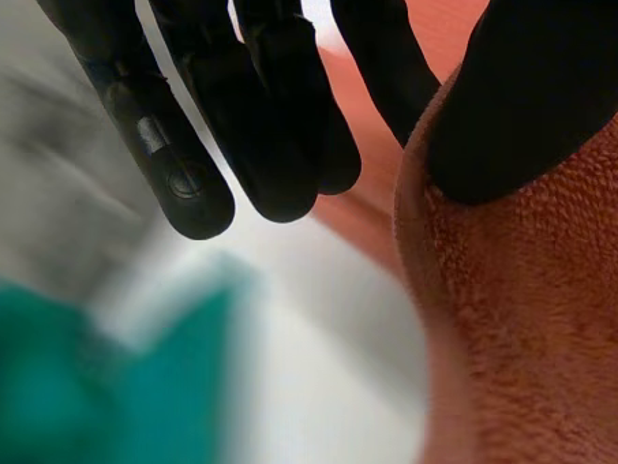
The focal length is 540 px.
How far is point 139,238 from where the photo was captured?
1.277ft

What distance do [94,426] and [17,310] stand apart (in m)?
0.084

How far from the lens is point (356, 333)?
10.09 inches

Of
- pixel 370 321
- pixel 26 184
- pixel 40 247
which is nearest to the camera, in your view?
pixel 370 321

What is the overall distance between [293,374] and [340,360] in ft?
0.087

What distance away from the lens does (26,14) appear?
1.847 ft

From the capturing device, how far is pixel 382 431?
0.236 metres

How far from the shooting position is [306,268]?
288 millimetres

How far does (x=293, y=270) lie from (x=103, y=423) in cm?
14.9

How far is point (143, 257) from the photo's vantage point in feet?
1.298

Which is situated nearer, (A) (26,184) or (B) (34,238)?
(B) (34,238)

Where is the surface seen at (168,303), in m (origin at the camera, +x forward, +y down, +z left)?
(0.362, 0.048, 0.093)

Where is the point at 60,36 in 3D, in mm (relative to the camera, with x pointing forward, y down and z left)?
(584, -211, 266)

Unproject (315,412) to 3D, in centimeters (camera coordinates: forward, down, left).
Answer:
(25.2, 8.5, -0.3)

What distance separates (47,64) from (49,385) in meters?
0.254

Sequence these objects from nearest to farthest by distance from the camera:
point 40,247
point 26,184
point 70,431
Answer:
point 70,431
point 40,247
point 26,184

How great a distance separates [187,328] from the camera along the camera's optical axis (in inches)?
12.68

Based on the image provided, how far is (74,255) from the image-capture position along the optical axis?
16.06 inches

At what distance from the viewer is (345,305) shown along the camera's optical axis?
0.870 ft

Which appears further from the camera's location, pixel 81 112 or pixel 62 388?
pixel 81 112

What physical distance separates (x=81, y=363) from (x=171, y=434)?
9.0 cm

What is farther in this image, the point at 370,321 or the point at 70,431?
the point at 70,431

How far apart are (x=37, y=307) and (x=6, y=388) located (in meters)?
0.050
